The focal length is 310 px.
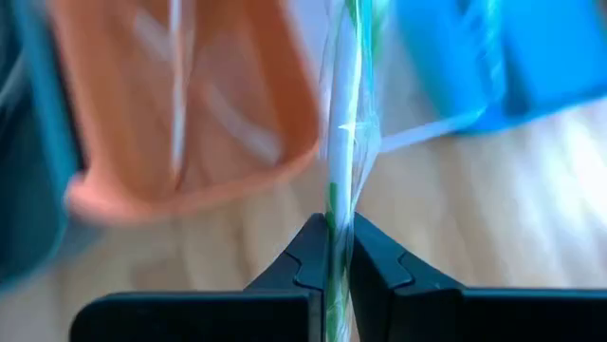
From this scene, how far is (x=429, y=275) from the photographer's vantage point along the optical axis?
63 millimetres

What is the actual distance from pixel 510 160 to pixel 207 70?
0.289m

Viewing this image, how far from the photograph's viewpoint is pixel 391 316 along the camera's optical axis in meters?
0.060

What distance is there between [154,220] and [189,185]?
0.038 metres

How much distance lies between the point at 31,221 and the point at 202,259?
11.8 centimetres

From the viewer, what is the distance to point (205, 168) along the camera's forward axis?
0.233 m

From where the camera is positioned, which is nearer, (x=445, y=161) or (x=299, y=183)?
(x=299, y=183)

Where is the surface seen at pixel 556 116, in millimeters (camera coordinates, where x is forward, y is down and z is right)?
(311, -56, 252)

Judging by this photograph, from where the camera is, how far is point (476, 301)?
35 mm

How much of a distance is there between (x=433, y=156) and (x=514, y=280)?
132mm

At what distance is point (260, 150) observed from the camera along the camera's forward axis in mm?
240

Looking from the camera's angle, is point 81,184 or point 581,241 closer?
point 81,184

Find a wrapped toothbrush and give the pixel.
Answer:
[343, 142]

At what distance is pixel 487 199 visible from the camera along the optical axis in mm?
281

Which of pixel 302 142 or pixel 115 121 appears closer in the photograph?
pixel 302 142

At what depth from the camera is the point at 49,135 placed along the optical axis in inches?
6.28

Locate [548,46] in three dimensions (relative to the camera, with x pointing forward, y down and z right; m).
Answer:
(0.281, -0.115, 0.221)

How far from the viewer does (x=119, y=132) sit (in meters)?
0.224
